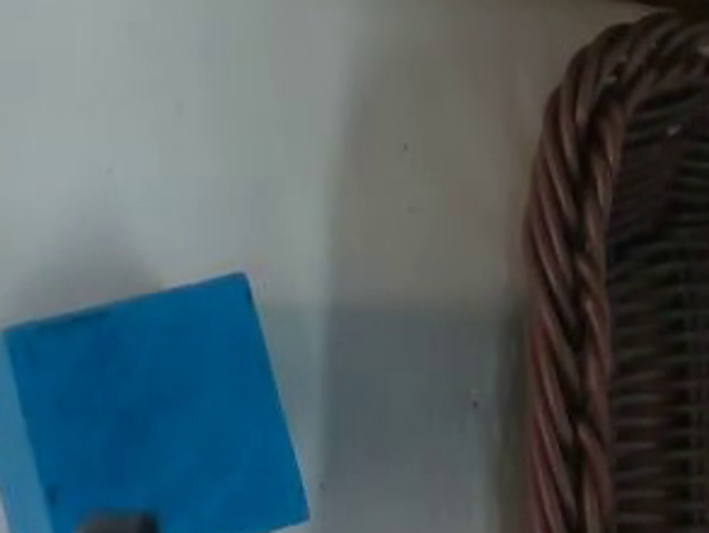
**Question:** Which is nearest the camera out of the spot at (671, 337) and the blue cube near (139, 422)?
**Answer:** the blue cube near (139, 422)

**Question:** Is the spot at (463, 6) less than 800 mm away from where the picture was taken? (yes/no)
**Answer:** yes

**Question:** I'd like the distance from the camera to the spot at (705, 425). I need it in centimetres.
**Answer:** 36 cm

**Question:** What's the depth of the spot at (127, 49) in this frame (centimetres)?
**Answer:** 34 cm

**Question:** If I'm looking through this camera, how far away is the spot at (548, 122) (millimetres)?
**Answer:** 306 mm

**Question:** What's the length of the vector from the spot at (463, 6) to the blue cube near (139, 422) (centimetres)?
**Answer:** 15 cm

